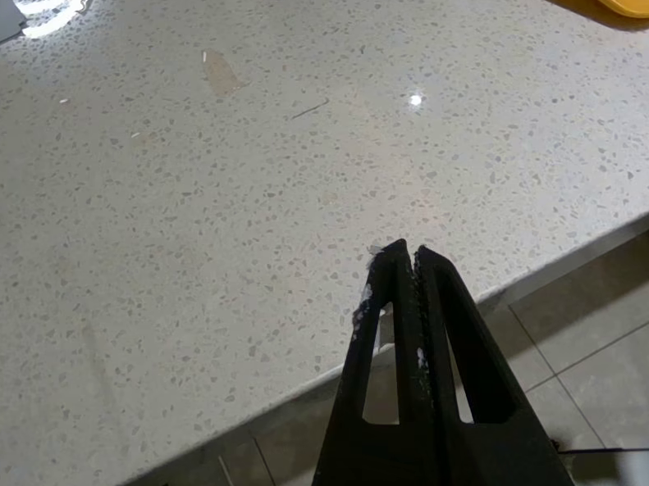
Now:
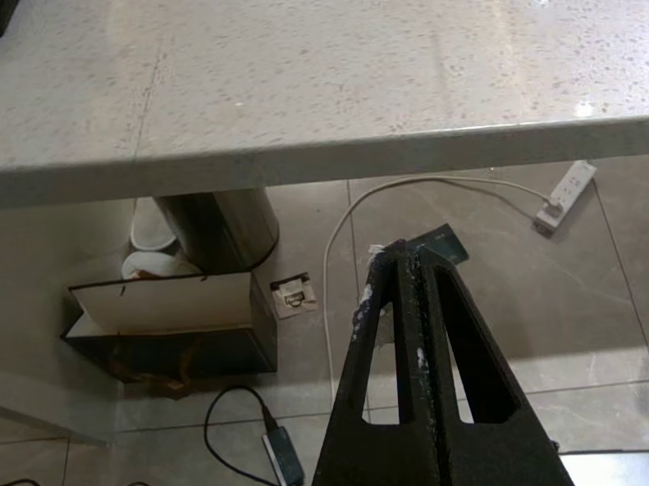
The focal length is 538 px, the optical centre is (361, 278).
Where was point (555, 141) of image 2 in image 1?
[275, 419]
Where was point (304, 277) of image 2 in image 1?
hidden
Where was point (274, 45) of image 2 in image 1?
out of view
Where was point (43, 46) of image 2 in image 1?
out of view
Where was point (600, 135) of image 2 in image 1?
[326, 391]
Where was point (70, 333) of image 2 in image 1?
out of view
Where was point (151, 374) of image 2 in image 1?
out of view
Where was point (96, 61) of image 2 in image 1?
out of view
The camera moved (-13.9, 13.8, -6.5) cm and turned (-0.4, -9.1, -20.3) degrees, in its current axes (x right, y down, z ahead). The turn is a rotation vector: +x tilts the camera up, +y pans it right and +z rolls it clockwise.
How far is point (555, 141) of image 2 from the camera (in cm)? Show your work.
Same point in image 1: (275, 419)
Lens distortion: small
Without the rotation = (275, 419) rotated by (0.4, 9.1, 20.3) degrees = (318, 389)
Parallax in y = 389 − 141 = 248 px
Pixels from centre = 389 − 278 = 111 px
Depth = (focal length × move down − pixels from centre × move ahead) / parallax = (538 × 13.8 − 111 × (-6.5)) / 248 = (7424.4 − (-721.5)) / 248 = 8145.9 / 248 = 32.8 cm
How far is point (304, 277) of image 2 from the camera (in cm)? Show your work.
Same point in image 1: hidden, so can't triangulate
Depth by eye ≈ 120.4 cm
